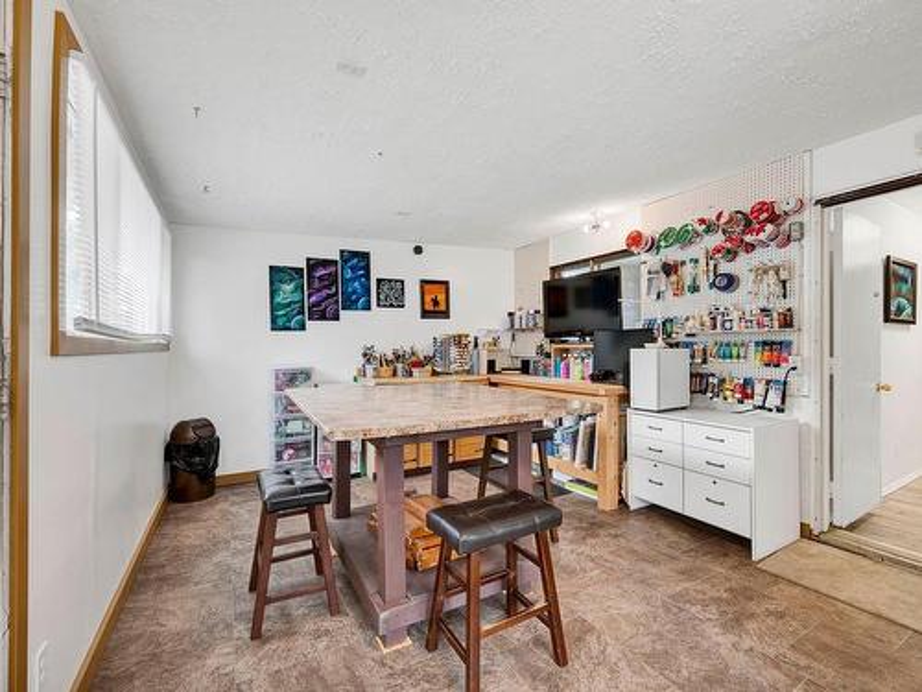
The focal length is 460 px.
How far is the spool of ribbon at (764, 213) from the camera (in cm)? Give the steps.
Opposite edges: (748, 212), (779, 212)
Physical size ≈ 19.8 cm
Size in the image = 779 − 748 = 31 px
Depth = focal length × physical size / size in the image = 460 × 19.8 / 31 = 293.8 cm
